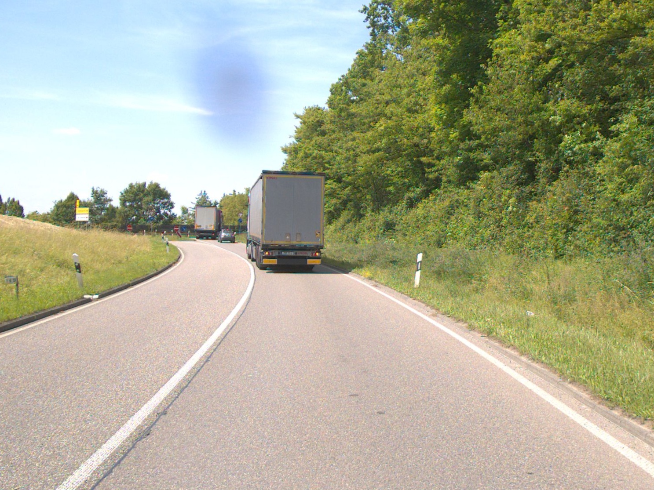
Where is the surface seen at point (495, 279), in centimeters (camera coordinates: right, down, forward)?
(466, 91, 1937)

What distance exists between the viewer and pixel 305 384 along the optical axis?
7.35m

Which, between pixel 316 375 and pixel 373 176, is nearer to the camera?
pixel 316 375

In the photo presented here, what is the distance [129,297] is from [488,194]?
1255cm

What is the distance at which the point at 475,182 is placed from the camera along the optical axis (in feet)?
95.2

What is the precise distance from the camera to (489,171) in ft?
89.7

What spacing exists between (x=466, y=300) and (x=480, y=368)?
254 inches

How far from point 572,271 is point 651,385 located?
9441mm

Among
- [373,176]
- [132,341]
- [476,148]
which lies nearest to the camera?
[132,341]

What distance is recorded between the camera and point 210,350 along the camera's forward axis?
31.5 feet

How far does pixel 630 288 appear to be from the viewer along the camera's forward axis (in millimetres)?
10738

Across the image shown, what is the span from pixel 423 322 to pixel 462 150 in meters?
17.2

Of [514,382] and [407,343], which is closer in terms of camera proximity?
[514,382]

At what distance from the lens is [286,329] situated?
11.8 metres

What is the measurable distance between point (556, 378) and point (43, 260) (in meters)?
20.2

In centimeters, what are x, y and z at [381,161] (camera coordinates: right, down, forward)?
(349, -505, 4506)

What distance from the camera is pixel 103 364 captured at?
28.7ft

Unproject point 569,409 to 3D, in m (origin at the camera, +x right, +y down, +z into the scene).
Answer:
(2.19, 1.41, 6.32)

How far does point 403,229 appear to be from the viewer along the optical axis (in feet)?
116

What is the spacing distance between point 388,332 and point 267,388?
4614 mm

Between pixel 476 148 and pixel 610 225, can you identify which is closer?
pixel 610 225

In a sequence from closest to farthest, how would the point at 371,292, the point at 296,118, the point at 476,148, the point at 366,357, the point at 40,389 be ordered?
the point at 40,389, the point at 366,357, the point at 371,292, the point at 476,148, the point at 296,118

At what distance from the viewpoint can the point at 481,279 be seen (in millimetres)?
20148
